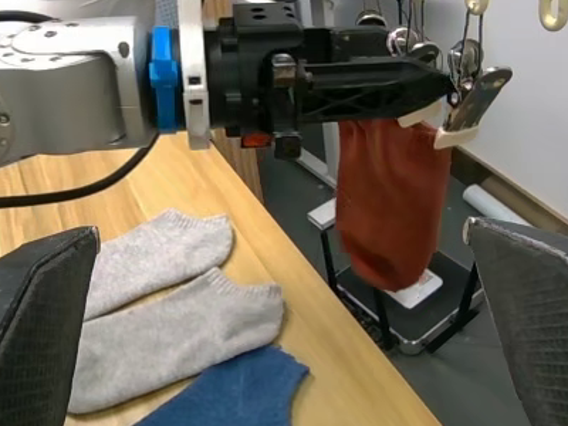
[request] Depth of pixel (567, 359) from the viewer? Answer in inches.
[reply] 3.1 in
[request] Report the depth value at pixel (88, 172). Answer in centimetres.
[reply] 59.9 cm
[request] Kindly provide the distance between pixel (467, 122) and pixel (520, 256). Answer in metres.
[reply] 0.201 m
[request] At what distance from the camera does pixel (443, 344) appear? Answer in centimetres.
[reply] 110.6 cm
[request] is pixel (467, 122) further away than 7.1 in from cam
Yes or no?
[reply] Yes
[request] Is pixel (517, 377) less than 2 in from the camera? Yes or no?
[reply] No
